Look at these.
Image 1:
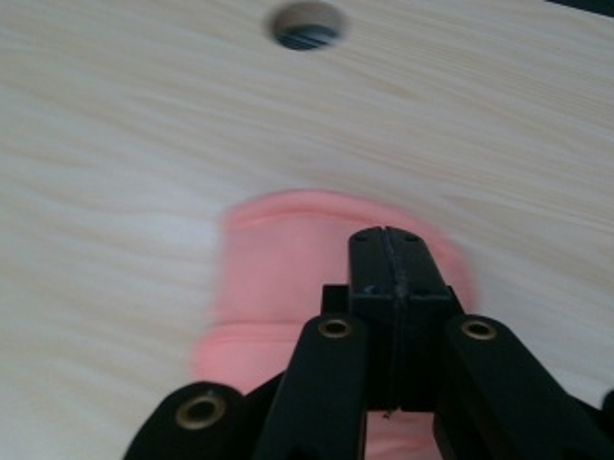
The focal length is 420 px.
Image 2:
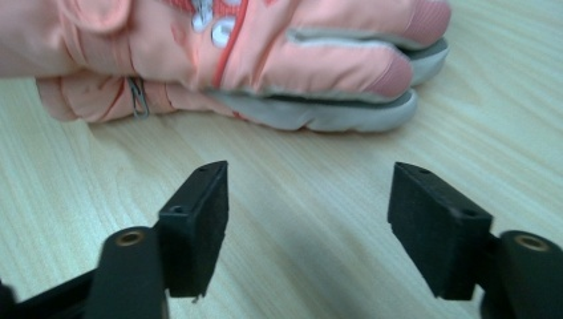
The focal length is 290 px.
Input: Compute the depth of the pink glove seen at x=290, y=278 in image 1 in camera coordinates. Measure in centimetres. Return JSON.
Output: {"estimate_cm": 17.7}
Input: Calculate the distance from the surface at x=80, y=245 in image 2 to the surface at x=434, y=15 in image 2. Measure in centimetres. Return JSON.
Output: {"estimate_cm": 19.8}
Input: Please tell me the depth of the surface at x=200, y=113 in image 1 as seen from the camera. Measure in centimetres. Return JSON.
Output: {"estimate_cm": 23.2}
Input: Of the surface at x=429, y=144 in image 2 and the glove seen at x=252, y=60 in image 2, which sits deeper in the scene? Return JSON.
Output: {"estimate": "surface at x=429, y=144 in image 2"}
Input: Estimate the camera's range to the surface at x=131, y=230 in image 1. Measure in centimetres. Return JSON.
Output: {"estimate_cm": 20.1}
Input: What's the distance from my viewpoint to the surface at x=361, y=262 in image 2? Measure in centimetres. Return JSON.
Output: {"estimate_cm": 12.7}
